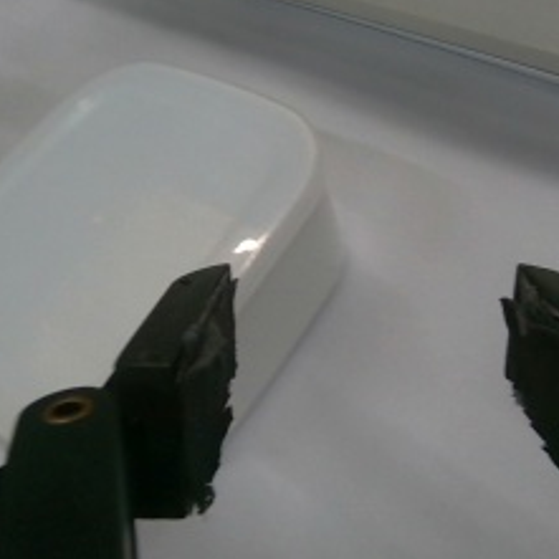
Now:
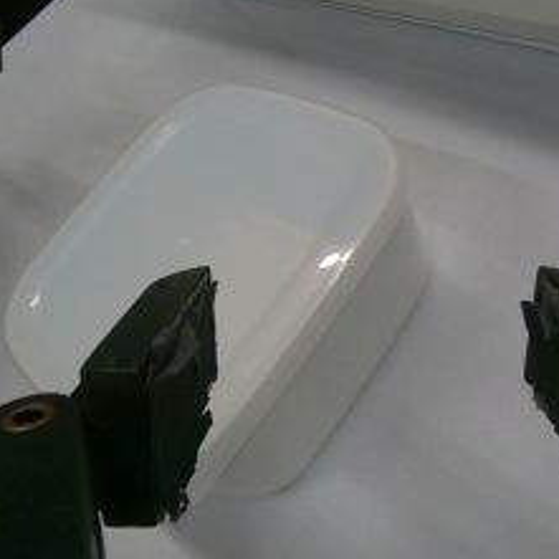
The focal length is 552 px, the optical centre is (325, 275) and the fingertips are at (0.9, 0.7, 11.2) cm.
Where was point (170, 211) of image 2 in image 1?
[83, 188]
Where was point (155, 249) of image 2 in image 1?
[66, 227]
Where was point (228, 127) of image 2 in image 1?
[148, 106]
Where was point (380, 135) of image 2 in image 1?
[301, 122]
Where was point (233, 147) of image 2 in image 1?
[152, 127]
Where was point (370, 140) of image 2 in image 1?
[291, 127]
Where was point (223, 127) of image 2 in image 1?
[142, 106]
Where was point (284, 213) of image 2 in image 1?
[201, 196]
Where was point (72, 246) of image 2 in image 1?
out of view
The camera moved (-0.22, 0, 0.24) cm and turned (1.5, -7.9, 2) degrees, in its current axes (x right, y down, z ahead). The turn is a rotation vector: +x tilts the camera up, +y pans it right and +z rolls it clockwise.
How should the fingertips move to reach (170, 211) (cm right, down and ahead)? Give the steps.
Match in image 1: (83, 188)
Lens distortion: small
Without the rotation = (83, 188) rotated by (-1.5, 7.9, -2) degrees = (167, 213)
Shift in x = 167 - 170 = -3 px, too small to triangulate
Depth ≈ 18.4 cm
Right of the camera = (x - centre x) * depth / focal length = (170 - 325) * 18.4 / 552 = -5.2 cm
Down from the camera = (y - centre y) * depth / focal length = (211 - 275) * 18.4 / 552 = -2.1 cm
Offset = (right, down, depth) - fingertips = (-5.2, -2.1, 18.4) - (0.9, 0.7, 11.2) = (-6.1, -2.8, 7.2) cm
Would closing now pinch that exact spot? no
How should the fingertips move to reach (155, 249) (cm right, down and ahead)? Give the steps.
Match in image 1: (66, 227)
Lens distortion: small
Without the rotation = (66, 227) rotated by (-1.5, 7.9, -2) degrees = (153, 251)
Shift in x = 153 - 155 = -2 px, too small to triangulate
Depth ≈ 17.8 cm
Right of the camera = (x - centre x) * depth / focal length = (155 - 325) * 17.8 / 552 = -5.5 cm
Down from the camera = (y - centre y) * depth / focal length = (249 - 275) * 17.8 / 552 = -0.8 cm
Offset = (right, down, depth) - fingertips = (-5.5, -0.8, 17.8) - (0.9, 0.7, 11.2) = (-6.4, -1.5, 6.6) cm
Would closing now pinch that exact spot? no
